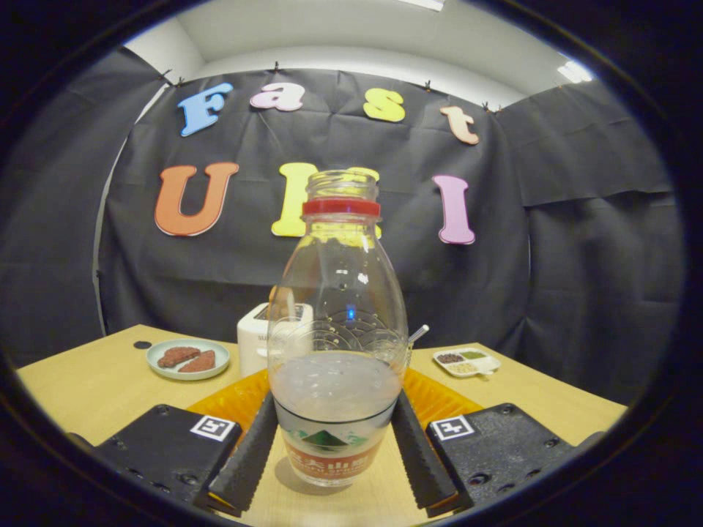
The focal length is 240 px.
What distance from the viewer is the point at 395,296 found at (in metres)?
0.092

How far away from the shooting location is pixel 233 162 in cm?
68.7

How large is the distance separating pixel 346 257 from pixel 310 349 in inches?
1.61

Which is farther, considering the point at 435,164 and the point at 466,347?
the point at 435,164

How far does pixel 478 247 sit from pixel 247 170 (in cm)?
88.3

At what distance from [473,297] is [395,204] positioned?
1.581 feet

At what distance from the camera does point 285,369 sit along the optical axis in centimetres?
8.2

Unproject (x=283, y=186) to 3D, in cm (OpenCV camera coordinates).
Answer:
(-21.4, -28.5, 70.8)

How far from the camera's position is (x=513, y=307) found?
0.855m

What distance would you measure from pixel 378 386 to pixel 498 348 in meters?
1.056

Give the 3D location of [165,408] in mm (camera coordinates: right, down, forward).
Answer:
(-72, 65, 54)

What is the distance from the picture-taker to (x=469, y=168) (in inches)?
33.59

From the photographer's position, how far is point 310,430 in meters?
0.076

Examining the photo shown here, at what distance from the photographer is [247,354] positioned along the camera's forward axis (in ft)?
1.050

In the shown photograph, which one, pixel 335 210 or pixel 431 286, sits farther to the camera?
pixel 431 286

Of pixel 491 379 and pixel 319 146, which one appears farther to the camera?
pixel 319 146

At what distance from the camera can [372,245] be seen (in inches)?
3.70
